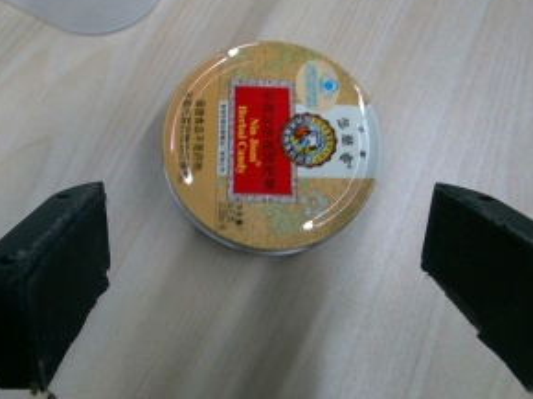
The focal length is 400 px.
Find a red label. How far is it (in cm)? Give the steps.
Pixel: (261, 166)
Edges: (259, 86), (262, 195)
Span in the image = √((262 - 259)² + (195 - 86)²) = 109 px
Actual span ≈ 3.6 cm
Distance from the camera = focal length × actual span / span in the image = 400 × 3.6 / 109 = 13.2 cm
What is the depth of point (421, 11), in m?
0.169
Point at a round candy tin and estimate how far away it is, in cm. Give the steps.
Pixel: (272, 144)
Edges: (164, 148), (377, 148)
Span in the image = 377 - 164 = 213 px
Actual span ≈ 6.8 cm
Distance from the camera = focal length × actual span / span in the image = 400 × 6.8 / 213 = 12.8 cm
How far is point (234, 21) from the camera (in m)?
0.165
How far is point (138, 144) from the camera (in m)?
0.149
